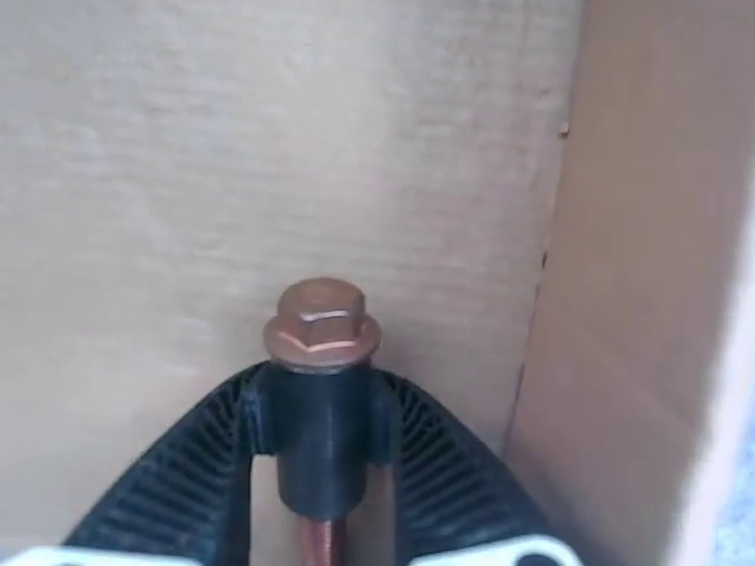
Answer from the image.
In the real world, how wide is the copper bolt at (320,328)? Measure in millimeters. 20 mm
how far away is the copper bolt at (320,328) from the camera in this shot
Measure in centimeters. 10.4 cm
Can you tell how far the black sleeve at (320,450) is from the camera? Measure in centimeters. 11.0 cm
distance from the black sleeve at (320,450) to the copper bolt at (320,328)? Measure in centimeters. 2.4 cm
